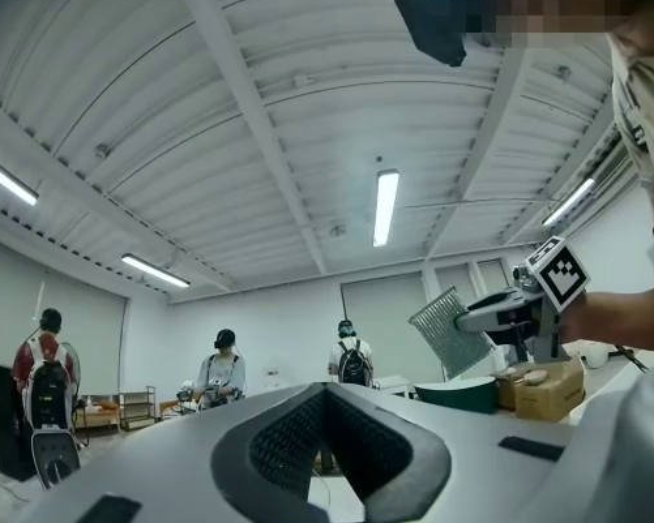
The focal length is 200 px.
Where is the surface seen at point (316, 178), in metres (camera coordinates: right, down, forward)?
(-0.099, -0.829, 1.895)

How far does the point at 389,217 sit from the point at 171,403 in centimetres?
475.1

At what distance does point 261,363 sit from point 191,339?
5.752 feet

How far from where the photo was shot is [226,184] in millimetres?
1763

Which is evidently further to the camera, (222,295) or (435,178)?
(222,295)

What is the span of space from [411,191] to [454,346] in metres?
2.29

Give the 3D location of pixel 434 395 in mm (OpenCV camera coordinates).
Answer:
(1418, 1709, 2037)

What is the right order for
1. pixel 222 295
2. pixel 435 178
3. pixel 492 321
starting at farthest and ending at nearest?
pixel 222 295, pixel 435 178, pixel 492 321

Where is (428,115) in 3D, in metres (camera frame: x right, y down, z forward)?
(0.840, -1.231, 1.369)

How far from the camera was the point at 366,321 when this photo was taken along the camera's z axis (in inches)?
129.24

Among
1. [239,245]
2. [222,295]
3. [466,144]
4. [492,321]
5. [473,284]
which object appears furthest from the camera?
[222,295]

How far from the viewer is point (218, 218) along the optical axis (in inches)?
84.28

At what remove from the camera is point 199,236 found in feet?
7.70

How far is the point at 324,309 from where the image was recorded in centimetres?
339.7

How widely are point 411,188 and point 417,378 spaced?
9.296 ft

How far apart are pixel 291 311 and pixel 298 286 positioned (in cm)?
48.8

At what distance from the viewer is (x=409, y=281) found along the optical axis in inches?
138.06

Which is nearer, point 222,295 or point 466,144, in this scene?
point 466,144

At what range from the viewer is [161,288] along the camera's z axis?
3524 mm

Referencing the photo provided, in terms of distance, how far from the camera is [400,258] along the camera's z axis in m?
3.38

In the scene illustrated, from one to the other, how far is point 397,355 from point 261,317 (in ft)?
8.25

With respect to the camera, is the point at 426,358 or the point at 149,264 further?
the point at 426,358

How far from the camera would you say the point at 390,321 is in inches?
126.78
